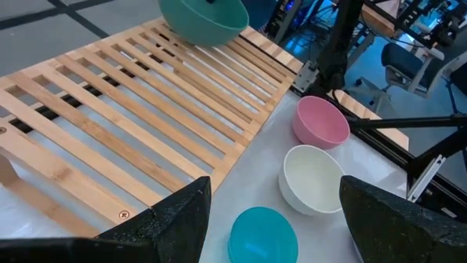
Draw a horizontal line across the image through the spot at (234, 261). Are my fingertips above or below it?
Above.
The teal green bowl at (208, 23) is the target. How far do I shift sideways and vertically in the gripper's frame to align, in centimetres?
7.6 cm left; 9.4 cm up.
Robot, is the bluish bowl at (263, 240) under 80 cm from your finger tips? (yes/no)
Yes.
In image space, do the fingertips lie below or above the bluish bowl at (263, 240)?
Above.
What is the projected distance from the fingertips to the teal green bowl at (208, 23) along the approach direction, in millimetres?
~301 mm.
